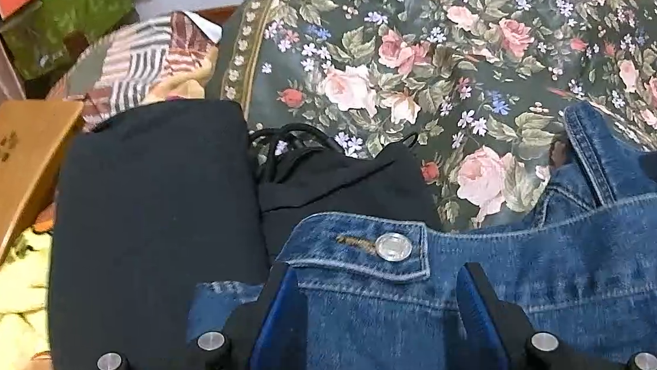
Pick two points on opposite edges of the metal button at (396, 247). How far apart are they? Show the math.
Actual span ≈ 1.7 cm
Edge pixels: (374, 247), (412, 247)
Span in pixels = 412 − 374 = 38 px
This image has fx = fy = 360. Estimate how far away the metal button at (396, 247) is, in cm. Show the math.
Depth = focal length × actual span / span in pixels = 360 × 1.7 / 38 = 16.1 cm
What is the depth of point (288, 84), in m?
0.32
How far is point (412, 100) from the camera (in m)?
0.32
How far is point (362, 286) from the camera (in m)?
0.14
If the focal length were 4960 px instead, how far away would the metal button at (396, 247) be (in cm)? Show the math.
Depth = focal length × actual span / span in pixels = 4960 × 1.7 / 38 = 221.9 cm
